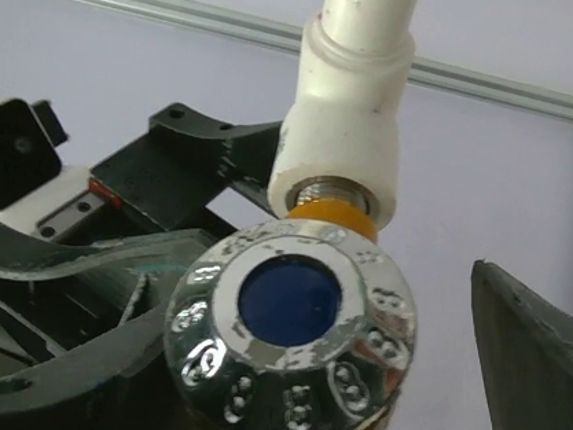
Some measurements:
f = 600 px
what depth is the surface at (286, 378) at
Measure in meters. 0.084 meters
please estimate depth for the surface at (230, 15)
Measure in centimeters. 80.9 centimeters
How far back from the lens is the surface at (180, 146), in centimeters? 29.2 centimeters
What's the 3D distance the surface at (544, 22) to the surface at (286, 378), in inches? 27.0 inches
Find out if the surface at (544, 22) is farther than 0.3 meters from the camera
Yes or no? yes
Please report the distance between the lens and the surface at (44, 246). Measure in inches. 8.7 inches
